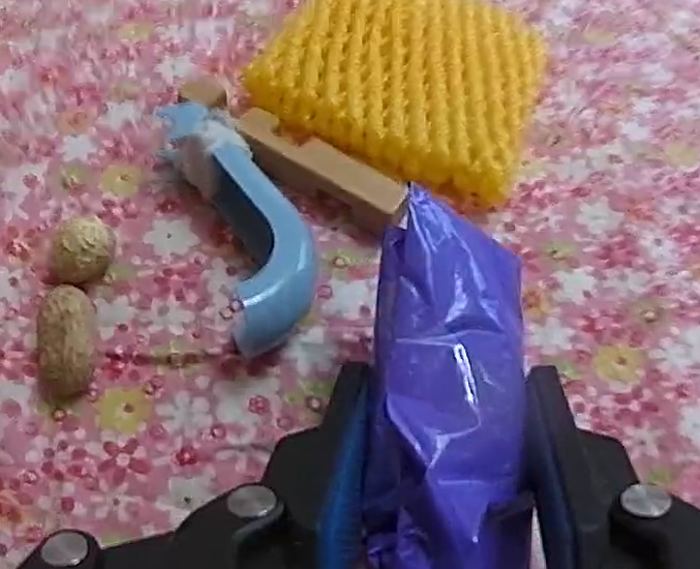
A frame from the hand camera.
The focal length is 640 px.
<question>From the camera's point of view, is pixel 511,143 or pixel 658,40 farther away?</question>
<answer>pixel 658,40</answer>
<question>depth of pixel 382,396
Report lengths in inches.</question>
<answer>4.2</answer>
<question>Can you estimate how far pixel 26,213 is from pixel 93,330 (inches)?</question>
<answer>1.9</answer>
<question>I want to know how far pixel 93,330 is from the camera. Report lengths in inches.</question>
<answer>5.5</answer>
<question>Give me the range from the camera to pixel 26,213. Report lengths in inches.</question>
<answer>6.4</answer>
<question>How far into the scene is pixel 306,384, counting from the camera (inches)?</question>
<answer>5.6</answer>
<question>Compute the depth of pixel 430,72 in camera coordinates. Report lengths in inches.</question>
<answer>7.1</answer>
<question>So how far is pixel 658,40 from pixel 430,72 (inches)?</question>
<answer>4.9</answer>
